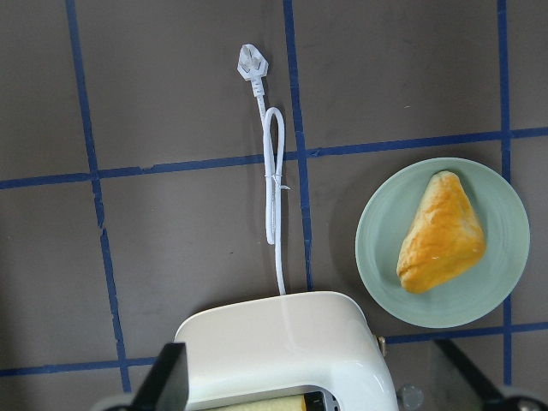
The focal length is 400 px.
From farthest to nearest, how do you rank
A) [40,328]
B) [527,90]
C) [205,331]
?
[40,328] → [527,90] → [205,331]

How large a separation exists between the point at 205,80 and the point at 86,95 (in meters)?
0.140

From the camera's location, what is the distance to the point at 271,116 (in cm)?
44.6

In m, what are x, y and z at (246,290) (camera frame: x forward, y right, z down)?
(0.487, -0.040, 0.108)

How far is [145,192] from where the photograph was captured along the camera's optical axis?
471 mm

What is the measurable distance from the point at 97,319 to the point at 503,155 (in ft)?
1.746

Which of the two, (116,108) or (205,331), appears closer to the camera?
(205,331)

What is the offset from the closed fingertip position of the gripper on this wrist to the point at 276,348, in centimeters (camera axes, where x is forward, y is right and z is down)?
(20.3, -1.3, 7.3)

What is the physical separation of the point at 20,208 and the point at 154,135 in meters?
0.187

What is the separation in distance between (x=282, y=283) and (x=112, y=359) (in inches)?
9.45

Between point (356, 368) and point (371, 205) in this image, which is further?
point (371, 205)

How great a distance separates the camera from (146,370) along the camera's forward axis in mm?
504

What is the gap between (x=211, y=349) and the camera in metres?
0.381

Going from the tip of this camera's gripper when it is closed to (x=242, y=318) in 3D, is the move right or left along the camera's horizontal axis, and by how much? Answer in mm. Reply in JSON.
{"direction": "left", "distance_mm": 51}

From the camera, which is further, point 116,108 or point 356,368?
point 116,108

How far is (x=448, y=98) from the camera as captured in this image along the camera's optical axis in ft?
1.492

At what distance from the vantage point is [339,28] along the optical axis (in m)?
0.444

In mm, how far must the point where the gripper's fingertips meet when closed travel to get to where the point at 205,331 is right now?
288

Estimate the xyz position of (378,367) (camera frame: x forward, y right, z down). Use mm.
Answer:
(338, 85, 141)

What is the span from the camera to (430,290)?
480 millimetres

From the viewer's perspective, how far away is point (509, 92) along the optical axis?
0.453 metres

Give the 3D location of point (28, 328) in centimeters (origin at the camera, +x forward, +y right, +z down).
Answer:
(49.6, -31.6, 15.8)

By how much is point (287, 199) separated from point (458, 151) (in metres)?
0.208

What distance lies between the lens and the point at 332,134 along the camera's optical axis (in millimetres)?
461

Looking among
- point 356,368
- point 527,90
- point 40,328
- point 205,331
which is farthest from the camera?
point 40,328

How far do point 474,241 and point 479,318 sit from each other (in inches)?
5.05

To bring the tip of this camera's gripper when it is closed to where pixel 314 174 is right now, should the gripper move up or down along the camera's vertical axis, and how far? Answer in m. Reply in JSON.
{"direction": "up", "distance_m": 0.094}
